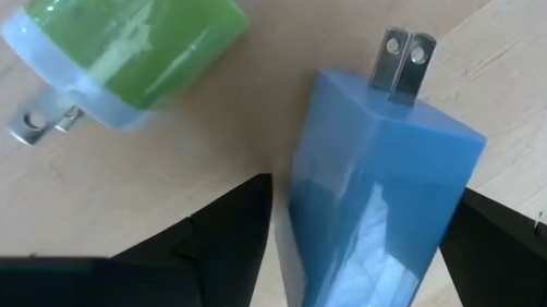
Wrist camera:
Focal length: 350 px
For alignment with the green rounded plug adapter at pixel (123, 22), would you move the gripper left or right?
left

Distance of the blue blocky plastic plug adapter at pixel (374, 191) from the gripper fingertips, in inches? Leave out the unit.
1.6

